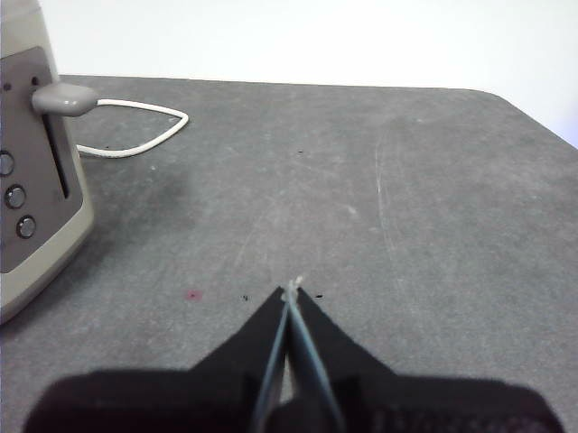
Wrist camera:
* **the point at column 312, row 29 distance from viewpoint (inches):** 27
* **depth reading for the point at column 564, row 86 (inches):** 29
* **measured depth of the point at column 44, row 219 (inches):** 10
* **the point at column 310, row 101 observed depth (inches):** 26
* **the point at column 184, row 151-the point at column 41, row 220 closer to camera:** point at column 41, row 220
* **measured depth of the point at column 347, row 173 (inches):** 18
